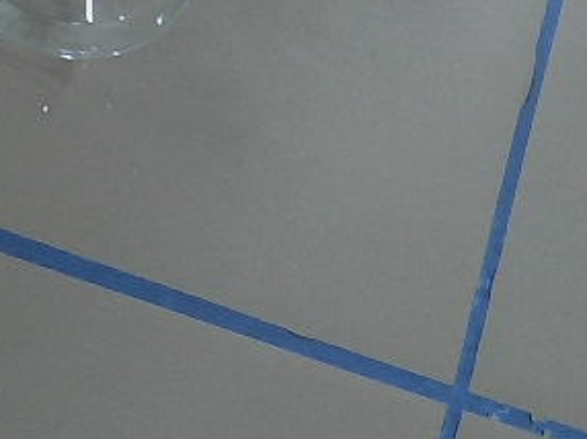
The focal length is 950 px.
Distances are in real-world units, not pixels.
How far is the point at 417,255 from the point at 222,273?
10.8cm

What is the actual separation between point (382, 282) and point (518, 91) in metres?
0.133

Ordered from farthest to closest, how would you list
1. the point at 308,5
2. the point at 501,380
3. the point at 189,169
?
the point at 501,380, the point at 308,5, the point at 189,169

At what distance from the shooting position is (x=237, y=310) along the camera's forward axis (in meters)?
0.450

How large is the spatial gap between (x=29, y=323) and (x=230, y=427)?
108mm

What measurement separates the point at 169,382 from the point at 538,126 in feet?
0.815

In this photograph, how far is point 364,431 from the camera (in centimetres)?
48.1

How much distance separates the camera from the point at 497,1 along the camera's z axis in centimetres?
53.0

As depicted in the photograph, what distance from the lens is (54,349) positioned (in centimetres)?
40.8

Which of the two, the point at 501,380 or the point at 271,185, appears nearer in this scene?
the point at 271,185

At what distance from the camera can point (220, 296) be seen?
44.7 cm

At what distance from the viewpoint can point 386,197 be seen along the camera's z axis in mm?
492

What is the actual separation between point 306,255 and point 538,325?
0.143 metres

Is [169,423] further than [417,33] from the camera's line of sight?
No

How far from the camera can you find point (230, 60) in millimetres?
453

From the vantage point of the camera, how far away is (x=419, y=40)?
50.5 cm

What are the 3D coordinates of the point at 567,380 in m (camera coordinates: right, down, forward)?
(0.144, 0.085, 0.540)

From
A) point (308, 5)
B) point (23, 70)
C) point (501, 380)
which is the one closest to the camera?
point (23, 70)

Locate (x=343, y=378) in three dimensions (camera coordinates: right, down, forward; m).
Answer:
(0.024, 0.077, 0.476)

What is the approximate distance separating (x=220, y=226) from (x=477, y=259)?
0.479 feet

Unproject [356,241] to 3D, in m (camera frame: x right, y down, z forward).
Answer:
(0.030, 0.010, 0.483)

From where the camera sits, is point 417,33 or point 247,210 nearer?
point 247,210

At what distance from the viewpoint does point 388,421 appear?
488 mm
